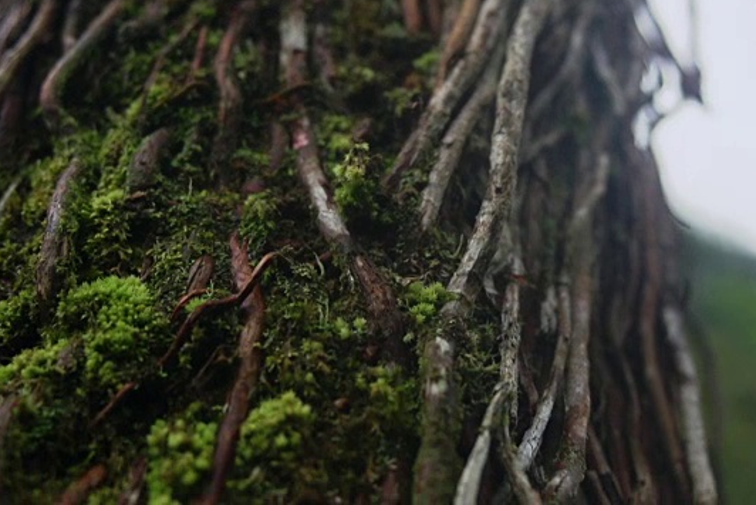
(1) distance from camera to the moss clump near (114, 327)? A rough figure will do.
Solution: The depth of the moss clump near (114, 327) is 857 millimetres.
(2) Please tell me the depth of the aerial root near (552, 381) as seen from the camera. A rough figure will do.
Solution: The aerial root near (552, 381) appears at a camera distance of 959 millimetres.
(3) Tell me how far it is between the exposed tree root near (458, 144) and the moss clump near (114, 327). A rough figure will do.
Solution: Between the exposed tree root near (458, 144) and the moss clump near (114, 327), the distance is 342 millimetres.
